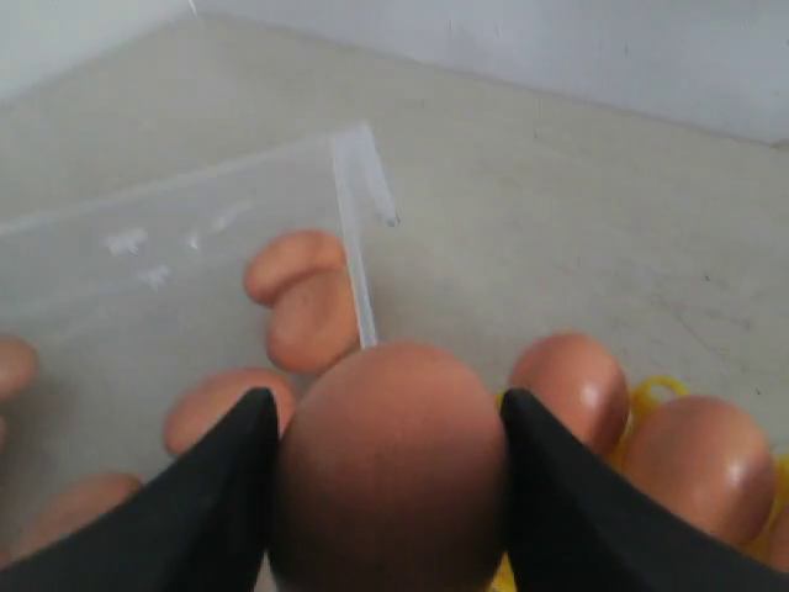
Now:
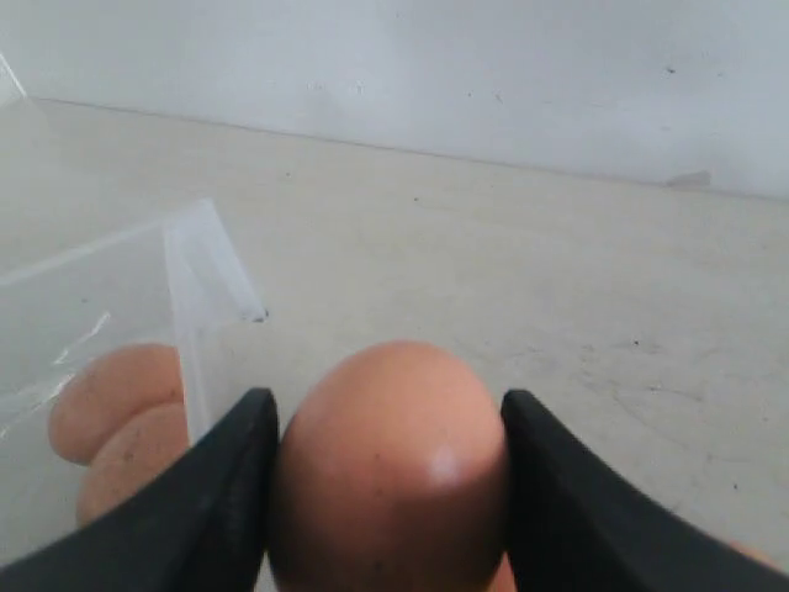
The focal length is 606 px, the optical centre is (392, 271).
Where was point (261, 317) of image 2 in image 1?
[393, 223]
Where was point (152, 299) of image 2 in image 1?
[313, 197]
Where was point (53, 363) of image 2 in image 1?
[237, 237]
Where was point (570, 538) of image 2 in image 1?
on the gripper
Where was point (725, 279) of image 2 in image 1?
out of view
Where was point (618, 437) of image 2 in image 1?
[671, 345]
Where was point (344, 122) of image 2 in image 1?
[479, 58]
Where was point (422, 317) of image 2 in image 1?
[526, 237]
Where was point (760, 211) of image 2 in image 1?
out of view
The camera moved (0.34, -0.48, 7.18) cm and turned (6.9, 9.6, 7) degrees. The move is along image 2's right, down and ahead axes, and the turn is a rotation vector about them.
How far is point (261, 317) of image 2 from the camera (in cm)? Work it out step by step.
In image 1: (393, 223)
Lens distortion: small
With the camera's turn undone = (393, 223) rotated by (-6.9, -9.6, -7) degrees = (289, 302)
Shift in x = 289 − 261 = 28 px
Pixels from centre = 289 − 392 = -103 px
Depth = (focal length × move right − pixels from centre × move ahead) ÷ shift = (606 × 0.34 − (-103) × 7.18) ÷ 28 = (206.04 − (-739.54)) ÷ 28 = 945.58 ÷ 28 = 33.8 cm
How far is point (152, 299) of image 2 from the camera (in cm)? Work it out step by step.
In image 1: (313, 197)
Lens distortion: small
With the camera's turn undone = (313, 197) rotated by (-6.9, -9.6, -7) degrees = (203, 286)
Shift in x = 203 − 152 = 51 px
Pixels from centre = 203 − 392 = -189 px
Depth = (focal length × move right − pixels from centre × move ahead) ÷ shift = (606 × 0.34 − (-189) × 7.18) ÷ 51 = (206.04 − (-1357.02)) ÷ 51 = 1563.06 ÷ 51 = 30.6 cm
